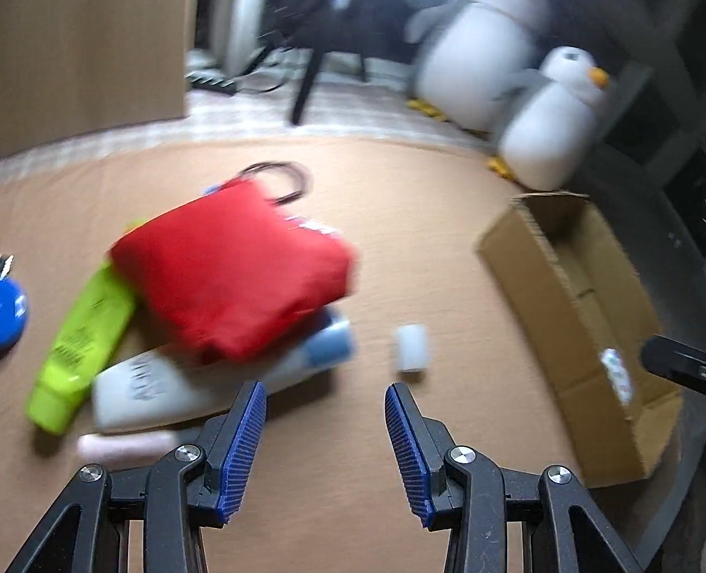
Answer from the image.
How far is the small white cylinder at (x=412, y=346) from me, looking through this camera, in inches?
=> about 8.3in
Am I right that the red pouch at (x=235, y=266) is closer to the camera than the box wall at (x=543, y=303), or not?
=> yes
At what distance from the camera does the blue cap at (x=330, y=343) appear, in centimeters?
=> about 17.4cm
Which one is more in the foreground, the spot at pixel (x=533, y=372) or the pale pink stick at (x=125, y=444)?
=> the pale pink stick at (x=125, y=444)
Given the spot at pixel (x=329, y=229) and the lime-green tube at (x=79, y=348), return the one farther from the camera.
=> the spot at pixel (x=329, y=229)
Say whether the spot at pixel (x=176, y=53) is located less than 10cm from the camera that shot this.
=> no
